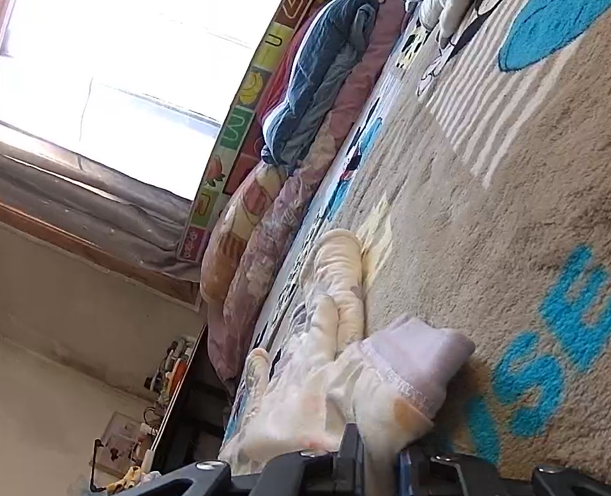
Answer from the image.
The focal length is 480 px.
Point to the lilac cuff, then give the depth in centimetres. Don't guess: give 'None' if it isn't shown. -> x=424, y=358, 13.1 cm
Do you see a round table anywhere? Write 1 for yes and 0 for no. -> 0
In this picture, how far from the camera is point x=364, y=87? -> Approximately 121.6 cm.
